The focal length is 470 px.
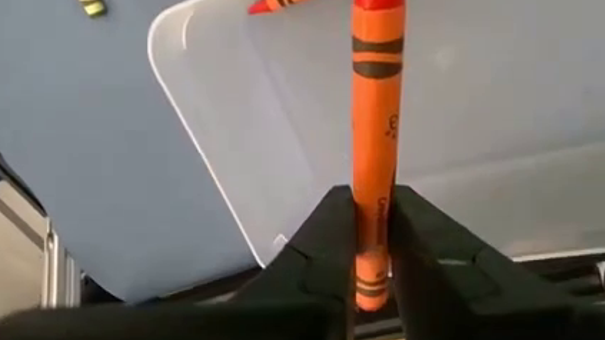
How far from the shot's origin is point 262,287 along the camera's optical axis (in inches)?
2.51

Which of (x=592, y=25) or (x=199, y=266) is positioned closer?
(x=592, y=25)

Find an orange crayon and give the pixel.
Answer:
[372,79]

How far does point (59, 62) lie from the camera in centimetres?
27.7

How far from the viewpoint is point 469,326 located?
0.200 ft

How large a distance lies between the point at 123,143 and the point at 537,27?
0.797 feet

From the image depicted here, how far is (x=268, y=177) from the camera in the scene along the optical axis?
0.227 meters

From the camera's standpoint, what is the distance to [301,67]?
0.227m

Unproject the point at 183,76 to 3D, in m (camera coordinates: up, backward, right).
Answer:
(0.037, -0.182, -0.046)

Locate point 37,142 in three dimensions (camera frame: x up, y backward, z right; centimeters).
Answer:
(1.9, -32.4, -17.9)

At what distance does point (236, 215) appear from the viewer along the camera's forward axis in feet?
0.662

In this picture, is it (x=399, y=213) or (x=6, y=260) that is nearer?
(x=399, y=213)

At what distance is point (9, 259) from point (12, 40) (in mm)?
1292

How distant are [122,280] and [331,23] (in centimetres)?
27.8

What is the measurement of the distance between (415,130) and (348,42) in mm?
54

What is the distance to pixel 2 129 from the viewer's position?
328 mm

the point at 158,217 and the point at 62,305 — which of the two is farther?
the point at 62,305

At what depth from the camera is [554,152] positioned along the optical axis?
208 millimetres
